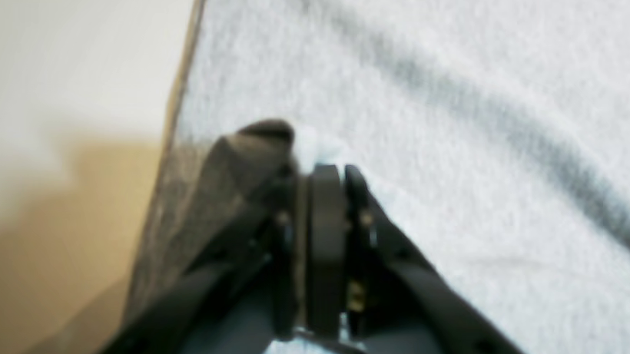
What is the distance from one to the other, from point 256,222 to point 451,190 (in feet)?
0.319

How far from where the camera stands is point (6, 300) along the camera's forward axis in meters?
0.123

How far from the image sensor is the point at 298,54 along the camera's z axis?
173 millimetres

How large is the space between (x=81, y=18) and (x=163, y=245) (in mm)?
94

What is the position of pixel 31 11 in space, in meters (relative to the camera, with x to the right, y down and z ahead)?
(-0.104, -0.060, 0.158)

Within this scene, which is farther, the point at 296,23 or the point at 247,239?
the point at 296,23

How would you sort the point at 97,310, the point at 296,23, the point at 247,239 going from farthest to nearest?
the point at 296,23
the point at 97,310
the point at 247,239

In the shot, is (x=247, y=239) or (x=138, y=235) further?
(x=138, y=235)

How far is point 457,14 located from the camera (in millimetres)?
196

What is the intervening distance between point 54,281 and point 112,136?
52mm

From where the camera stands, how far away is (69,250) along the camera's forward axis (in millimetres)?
132

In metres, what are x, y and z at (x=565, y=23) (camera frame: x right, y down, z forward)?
(0.121, -0.074, 0.208)

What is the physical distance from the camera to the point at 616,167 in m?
0.185

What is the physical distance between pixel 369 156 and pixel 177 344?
115 mm

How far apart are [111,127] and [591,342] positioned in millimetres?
197

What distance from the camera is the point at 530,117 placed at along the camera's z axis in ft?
0.597

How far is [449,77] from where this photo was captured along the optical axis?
0.595 ft

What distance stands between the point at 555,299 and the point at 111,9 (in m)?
0.204

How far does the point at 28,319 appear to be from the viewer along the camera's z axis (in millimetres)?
123

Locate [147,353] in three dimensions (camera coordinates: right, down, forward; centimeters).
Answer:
(-2.5, 2.6, 6.0)

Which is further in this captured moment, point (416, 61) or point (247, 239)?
point (416, 61)

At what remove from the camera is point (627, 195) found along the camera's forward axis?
0.577ft

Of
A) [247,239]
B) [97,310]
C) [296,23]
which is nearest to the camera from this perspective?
[247,239]
